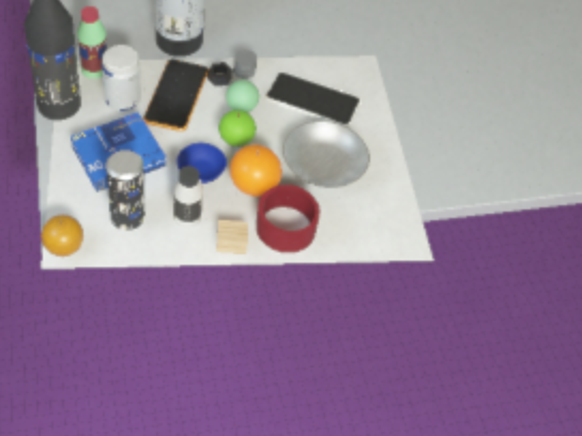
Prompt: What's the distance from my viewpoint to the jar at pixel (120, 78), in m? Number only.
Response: 1.32

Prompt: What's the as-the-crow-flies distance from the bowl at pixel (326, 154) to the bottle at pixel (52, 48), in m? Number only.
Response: 0.47

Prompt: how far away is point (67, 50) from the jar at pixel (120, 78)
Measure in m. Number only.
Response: 0.10

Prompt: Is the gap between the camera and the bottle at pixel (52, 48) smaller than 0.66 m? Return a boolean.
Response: False

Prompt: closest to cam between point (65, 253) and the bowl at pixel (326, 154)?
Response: point (65, 253)

